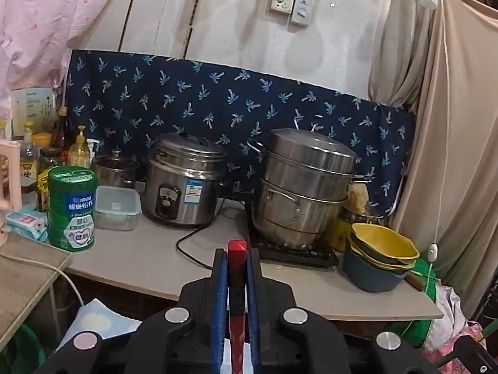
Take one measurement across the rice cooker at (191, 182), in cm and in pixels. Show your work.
Real span ≈ 21.9 cm
Endpoints: (148, 174), (218, 187)
Span in the image = √((218 - 148)² + (187 - 174)²) = 71 px
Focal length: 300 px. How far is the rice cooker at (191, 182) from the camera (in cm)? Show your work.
Distance from the camera = focal length × real span / span in the image = 300 × 21.9 / 71 = 92.5 cm
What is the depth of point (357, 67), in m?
1.178
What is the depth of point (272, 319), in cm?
8.1
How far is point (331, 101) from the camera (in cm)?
109.1
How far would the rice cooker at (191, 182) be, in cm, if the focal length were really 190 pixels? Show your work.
Distance from the camera = focal length × real span / span in the image = 190 × 21.9 / 71 = 58.6 cm
